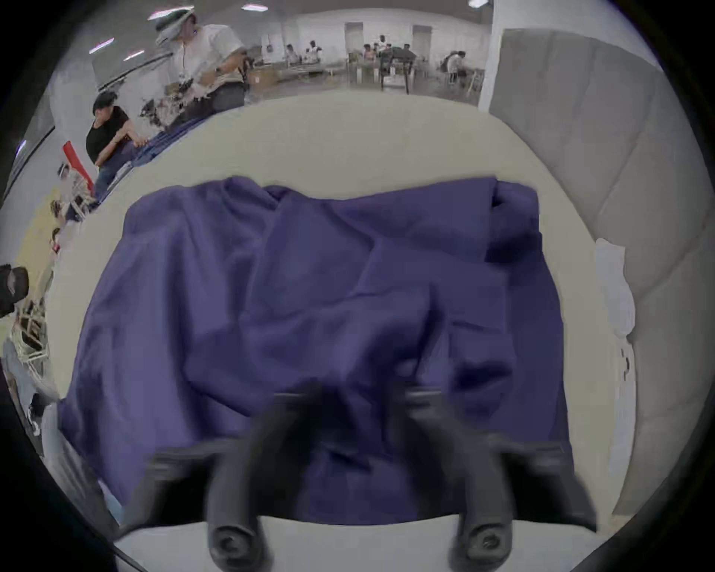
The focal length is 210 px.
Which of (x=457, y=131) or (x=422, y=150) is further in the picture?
(x=457, y=131)

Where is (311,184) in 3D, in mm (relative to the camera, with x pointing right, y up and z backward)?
(-56, 124, -235)

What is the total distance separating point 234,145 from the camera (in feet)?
1.10

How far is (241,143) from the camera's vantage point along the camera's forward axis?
1.102 feet

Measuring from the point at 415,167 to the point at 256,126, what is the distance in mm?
423

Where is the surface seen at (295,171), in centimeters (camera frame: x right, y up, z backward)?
(-8.5, 15.6, -25.2)

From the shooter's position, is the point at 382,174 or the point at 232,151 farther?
the point at 232,151

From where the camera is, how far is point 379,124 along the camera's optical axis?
338 millimetres

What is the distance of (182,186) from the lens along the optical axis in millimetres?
269

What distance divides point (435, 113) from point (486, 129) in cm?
13.8

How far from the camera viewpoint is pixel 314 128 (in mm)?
335

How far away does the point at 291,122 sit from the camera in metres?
0.37

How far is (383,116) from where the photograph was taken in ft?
1.20

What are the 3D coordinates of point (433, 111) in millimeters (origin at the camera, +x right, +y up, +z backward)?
(201, 462, -412)

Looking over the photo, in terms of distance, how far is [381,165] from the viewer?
252 millimetres

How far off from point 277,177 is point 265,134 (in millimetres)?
211

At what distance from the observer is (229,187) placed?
0.708 feet

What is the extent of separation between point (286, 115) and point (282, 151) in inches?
10.12

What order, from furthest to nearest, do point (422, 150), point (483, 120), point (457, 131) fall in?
1. point (483, 120)
2. point (457, 131)
3. point (422, 150)

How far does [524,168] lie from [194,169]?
2.143 ft

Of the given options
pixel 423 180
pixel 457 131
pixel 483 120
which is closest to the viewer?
pixel 423 180

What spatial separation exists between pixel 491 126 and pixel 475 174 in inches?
14.65

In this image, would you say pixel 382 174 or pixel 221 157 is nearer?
pixel 382 174
